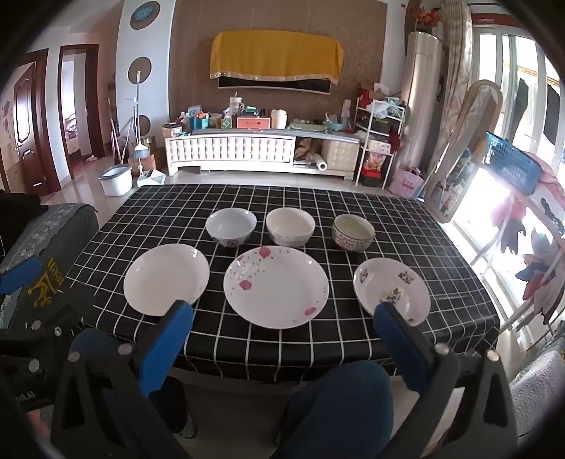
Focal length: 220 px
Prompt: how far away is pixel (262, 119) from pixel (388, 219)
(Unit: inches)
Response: approx. 55.3 in

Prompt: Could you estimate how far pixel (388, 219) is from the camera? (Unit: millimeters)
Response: approx. 649 mm

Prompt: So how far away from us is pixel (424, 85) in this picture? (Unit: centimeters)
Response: approx. 126.7 cm

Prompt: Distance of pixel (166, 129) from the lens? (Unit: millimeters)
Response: approx. 1495 mm

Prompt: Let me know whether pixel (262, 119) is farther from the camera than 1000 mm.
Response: yes

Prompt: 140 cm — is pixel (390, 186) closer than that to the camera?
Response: no

